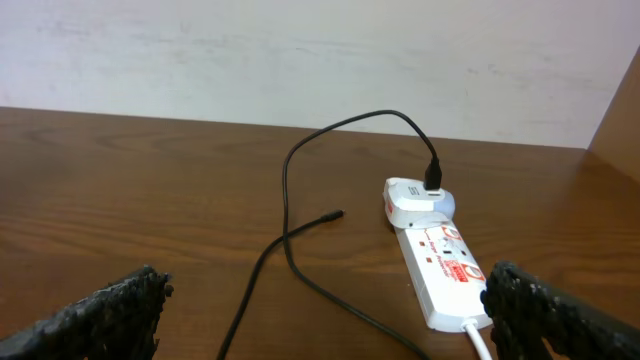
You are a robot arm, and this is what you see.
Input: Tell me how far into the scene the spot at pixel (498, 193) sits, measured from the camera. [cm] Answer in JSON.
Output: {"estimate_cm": 46.9}
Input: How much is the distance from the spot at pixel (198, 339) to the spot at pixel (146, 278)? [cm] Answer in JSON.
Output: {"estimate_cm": 19.8}
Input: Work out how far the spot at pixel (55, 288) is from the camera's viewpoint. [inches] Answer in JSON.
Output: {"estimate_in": 11.2}
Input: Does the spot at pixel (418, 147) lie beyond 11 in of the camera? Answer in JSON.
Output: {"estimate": true}
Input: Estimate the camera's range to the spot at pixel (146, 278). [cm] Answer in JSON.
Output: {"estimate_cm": 8.9}
